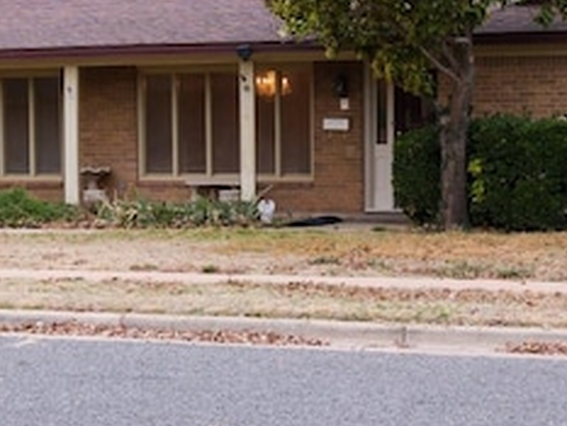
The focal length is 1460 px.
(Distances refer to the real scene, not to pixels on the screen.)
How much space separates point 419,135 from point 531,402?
11295 millimetres

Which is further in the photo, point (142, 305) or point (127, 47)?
point (127, 47)

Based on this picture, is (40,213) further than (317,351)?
Yes

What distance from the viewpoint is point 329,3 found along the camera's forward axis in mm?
17613

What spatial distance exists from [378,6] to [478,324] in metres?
7.85

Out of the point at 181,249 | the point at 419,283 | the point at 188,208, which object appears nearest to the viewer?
the point at 419,283

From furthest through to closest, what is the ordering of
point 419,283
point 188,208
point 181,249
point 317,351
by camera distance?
1. point 188,208
2. point 181,249
3. point 419,283
4. point 317,351

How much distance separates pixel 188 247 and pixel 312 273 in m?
3.17

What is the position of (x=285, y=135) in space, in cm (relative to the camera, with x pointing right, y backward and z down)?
(4, -2257, -120)

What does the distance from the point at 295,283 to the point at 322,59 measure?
9442mm

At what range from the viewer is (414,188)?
1894cm

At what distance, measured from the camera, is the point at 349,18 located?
17.9 metres

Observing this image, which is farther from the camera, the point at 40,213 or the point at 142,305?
the point at 40,213

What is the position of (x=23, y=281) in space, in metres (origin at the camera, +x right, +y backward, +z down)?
(-2.40, -13.43, 0.63)

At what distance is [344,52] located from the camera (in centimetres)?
1936

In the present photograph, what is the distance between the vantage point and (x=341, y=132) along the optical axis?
22072mm

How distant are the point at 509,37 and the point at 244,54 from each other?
3760mm

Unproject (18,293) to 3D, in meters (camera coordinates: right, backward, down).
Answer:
(-2.28, -12.50, 0.69)

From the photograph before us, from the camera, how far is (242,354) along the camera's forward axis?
32.2 ft

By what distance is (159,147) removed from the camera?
23.2m

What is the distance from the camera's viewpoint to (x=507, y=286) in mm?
12606

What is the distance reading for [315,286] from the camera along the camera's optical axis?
1287 centimetres

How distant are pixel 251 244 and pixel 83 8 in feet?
28.0
